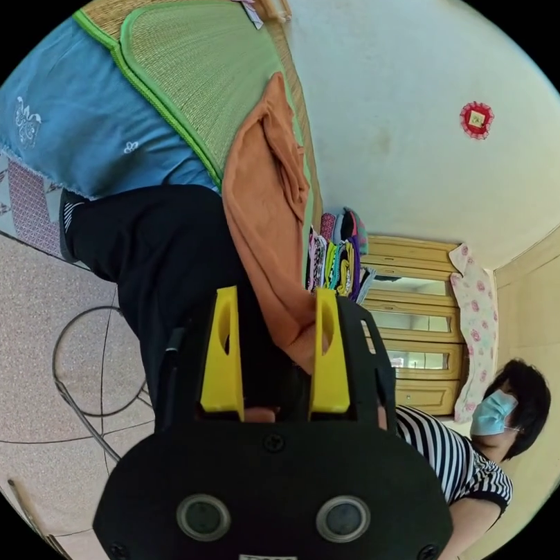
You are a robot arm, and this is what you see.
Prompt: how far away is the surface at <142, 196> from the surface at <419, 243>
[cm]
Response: About 284.5 cm

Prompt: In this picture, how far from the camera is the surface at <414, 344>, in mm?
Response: About 1855 mm

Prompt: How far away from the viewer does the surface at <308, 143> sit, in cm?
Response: About 119.3 cm

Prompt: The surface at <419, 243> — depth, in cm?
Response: About 218.1 cm

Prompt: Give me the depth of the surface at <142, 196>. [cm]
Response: About 24.7 cm

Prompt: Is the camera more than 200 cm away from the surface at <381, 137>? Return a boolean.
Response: False

